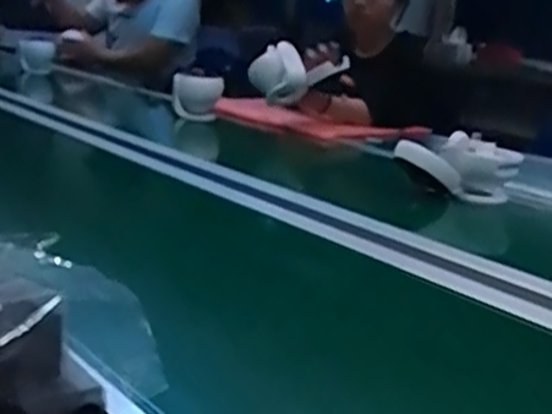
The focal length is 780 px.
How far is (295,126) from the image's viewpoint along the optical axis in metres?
1.760

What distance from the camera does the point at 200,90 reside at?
5.526 ft

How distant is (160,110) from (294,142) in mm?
543

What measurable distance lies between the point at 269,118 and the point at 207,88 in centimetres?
15.9

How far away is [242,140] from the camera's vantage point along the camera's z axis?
1793 mm

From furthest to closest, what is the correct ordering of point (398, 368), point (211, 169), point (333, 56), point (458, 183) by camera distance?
point (333, 56)
point (211, 169)
point (458, 183)
point (398, 368)

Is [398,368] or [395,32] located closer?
[398,368]

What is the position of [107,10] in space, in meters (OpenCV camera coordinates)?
(-0.607, -0.706, 2.780)

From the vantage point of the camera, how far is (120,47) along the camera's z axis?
2548 mm

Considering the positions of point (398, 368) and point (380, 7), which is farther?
point (380, 7)

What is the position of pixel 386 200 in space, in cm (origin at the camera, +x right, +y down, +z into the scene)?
(26.1, -1.6, 184.7)

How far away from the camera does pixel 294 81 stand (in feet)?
5.017

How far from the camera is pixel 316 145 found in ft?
5.920

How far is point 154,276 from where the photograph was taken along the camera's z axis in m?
1.476

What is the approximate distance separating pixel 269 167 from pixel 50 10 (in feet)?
4.200

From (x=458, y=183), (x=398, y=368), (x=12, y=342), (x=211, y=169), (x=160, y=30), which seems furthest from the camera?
(x=160, y=30)

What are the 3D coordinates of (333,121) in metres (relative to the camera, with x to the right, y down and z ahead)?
(0.130, -0.192, 1.756)

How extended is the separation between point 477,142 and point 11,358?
0.969 meters

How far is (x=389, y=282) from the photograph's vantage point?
1067 millimetres

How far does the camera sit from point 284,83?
4.988 ft

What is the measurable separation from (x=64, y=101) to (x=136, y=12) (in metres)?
0.363

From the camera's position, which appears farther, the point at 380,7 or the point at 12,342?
the point at 380,7
